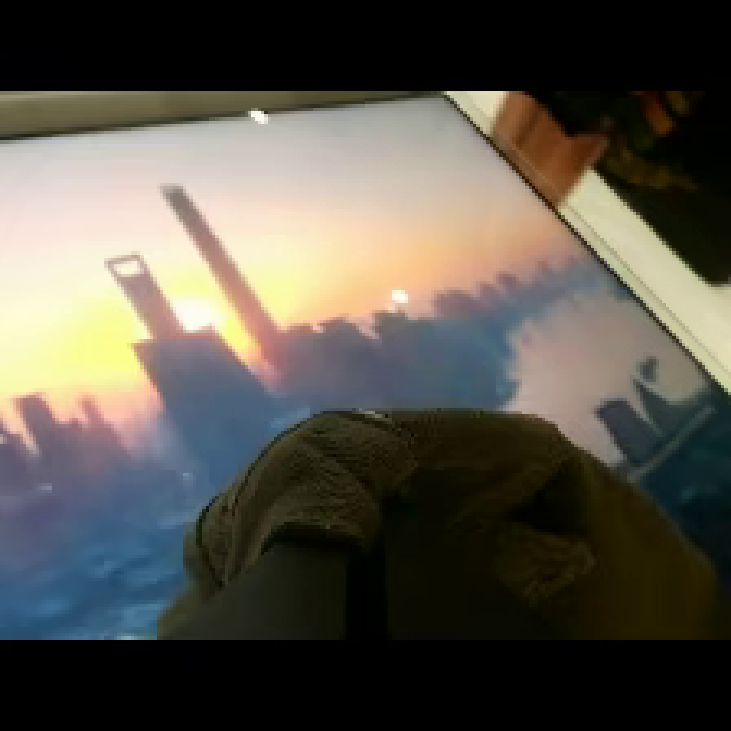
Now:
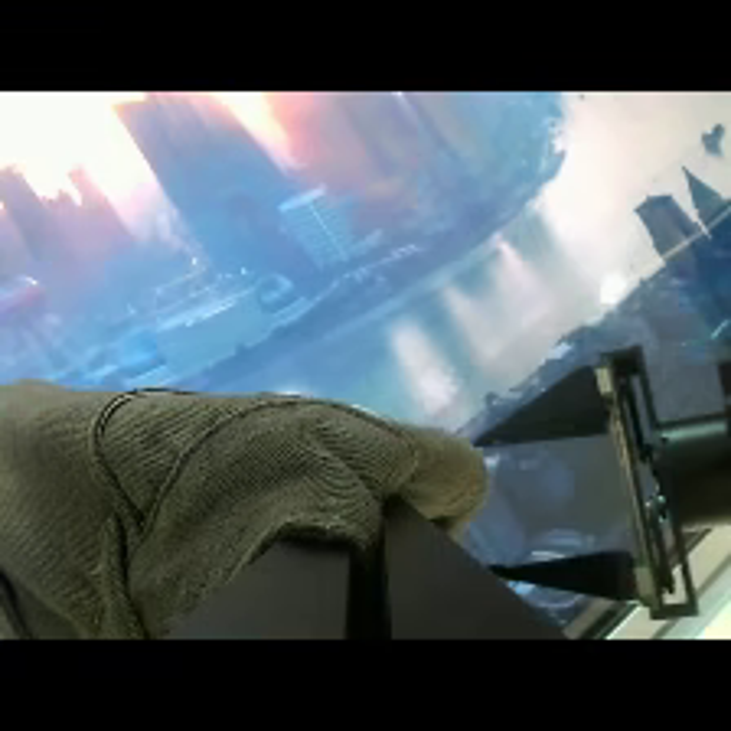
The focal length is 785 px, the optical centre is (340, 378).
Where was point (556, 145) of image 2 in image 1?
[509, 376]
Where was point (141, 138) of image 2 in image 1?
[147, 371]
